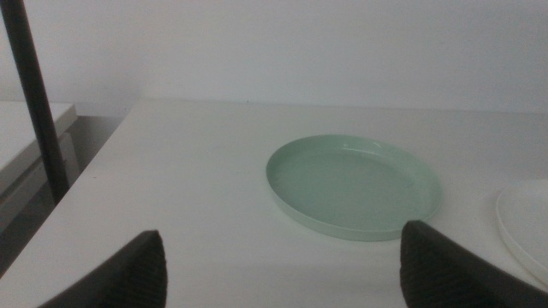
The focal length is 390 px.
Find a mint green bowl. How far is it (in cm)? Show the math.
Location: (354, 184)
Opposite edges: (266, 170), (437, 205)
Span in pixels = sqrt((437 - 266)^2 + (205 - 170)^2) = 175 px
Actual span: about 18.1 cm
Depth = focal length * actual span / span in pixels = 390 * 18.1 / 175 = 40.3 cm
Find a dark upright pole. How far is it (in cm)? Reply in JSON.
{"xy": [38, 102], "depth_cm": 37.5}
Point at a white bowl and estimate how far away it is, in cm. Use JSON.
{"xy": [524, 227], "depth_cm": 37.7}
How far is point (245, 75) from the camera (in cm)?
60.4
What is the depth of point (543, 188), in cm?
43.4
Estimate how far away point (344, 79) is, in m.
0.609
